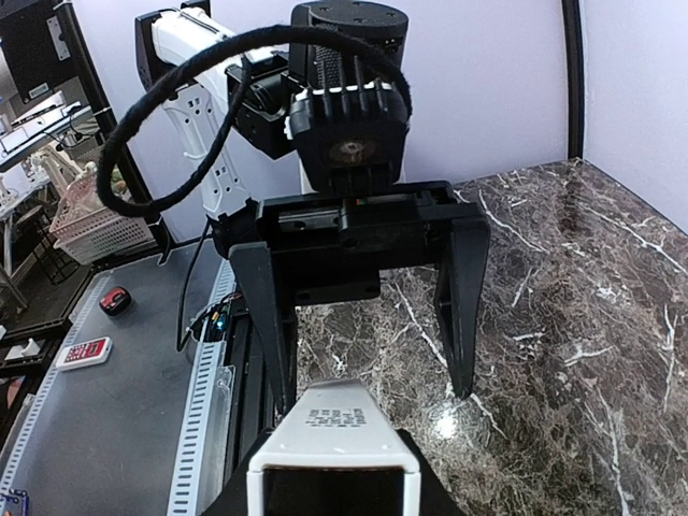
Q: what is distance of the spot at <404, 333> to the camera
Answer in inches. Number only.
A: 18
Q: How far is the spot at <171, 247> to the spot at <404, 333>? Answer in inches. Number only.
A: 24
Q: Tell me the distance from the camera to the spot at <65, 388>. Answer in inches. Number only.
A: 20
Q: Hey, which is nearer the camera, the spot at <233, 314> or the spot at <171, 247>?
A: spot at <233, 314>
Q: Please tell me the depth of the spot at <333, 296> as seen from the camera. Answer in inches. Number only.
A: 8
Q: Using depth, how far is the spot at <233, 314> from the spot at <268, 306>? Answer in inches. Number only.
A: 17
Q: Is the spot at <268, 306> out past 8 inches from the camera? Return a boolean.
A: false
